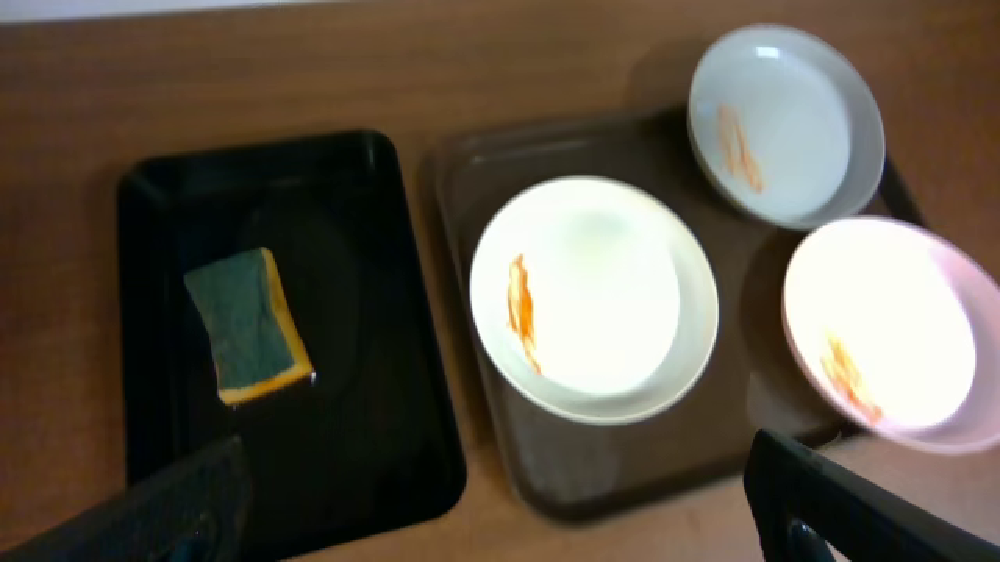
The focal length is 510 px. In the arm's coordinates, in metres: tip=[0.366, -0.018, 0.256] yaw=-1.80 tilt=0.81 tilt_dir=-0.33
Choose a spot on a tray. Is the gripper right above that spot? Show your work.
Tray: at (352, 444)
Where the gripper would land: (455, 466)
Offset right in the image: about -0.069 m
Offset up in the image: about 0.013 m
Image right, in the arm's axes = (cos(yaw), sin(yaw)) = (cos(-1.80), sin(-1.80)) = (-0.227, -0.974)
Image up, in the arm's axes = (-sin(yaw), cos(yaw)) = (0.974, -0.227)
Move = offset right * image right + offset up * image up = -0.069 * (-0.227, -0.974) + 0.013 * (0.974, -0.227) = (0.028, 0.064) m
New position = tip + move = (0.366, -0.018) + (0.028, 0.064) = (0.394, 0.046) m
Distance to move = sqrt(0.028^2 + 0.064^2) = 0.070 m
Lined up (within 0.02 m)? 0.070 >= 0.02, so no
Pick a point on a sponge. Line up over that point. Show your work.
Sponge: at (235, 288)
Where the gripper would land: (455, 466)
Offset right in the image: about -0.149 m
Offset up in the image: about 0.108 m
Image right, in the arm's axes = (cos(yaw), sin(yaw)) = (cos(-1.80), sin(-1.80)) = (-0.227, -0.974)
Image up, in the arm's axes = (-sin(yaw), cos(yaw)) = (0.974, -0.227)
Move = offset right * image right + offset up * image up = -0.149 * (-0.227, -0.974) + 0.108 * (0.974, -0.227) = (0.139, 0.121) m
New position = tip + move = (0.366, -0.018) + (0.139, 0.121) = (0.505, 0.103) m
Distance to move = sqrt(0.139^2 + 0.121^2) = 0.184 m
Lined up before the move (within 0.02 m)? 0.184 >= 0.02, so no
